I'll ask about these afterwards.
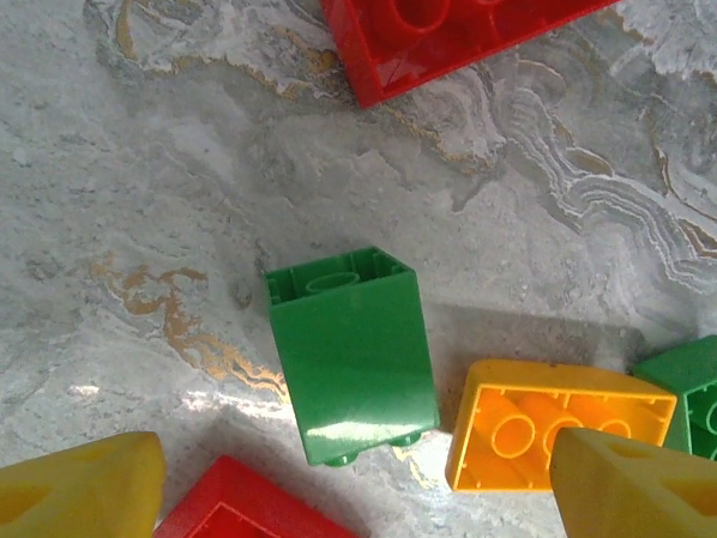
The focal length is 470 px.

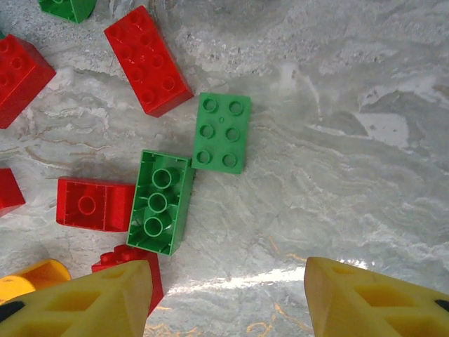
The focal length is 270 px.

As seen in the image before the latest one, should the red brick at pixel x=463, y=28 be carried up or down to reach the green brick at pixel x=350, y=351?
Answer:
down
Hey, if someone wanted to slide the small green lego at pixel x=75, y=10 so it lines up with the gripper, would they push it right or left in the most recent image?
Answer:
right
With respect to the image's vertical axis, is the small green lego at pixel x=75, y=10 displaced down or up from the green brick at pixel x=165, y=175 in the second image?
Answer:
up
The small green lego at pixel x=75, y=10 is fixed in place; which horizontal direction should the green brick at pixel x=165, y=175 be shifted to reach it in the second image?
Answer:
left
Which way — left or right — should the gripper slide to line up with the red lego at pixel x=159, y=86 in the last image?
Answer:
left
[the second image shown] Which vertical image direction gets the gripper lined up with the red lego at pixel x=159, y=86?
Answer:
up
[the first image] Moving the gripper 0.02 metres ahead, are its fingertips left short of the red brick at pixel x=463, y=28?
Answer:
Yes.
